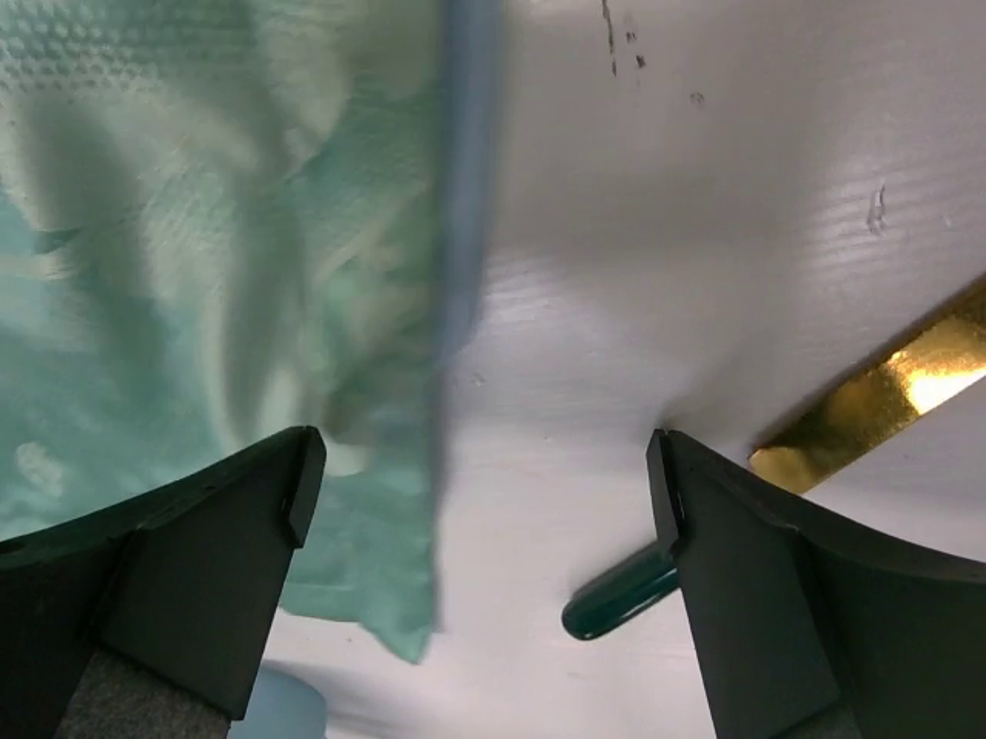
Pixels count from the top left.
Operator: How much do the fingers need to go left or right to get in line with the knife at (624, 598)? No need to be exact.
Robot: 4cm right
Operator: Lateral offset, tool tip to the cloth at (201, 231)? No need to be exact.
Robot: 7cm left
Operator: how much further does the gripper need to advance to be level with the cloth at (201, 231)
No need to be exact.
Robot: 3cm
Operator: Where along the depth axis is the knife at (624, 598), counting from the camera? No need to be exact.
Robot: 18cm
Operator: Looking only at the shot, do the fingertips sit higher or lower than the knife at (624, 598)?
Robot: higher
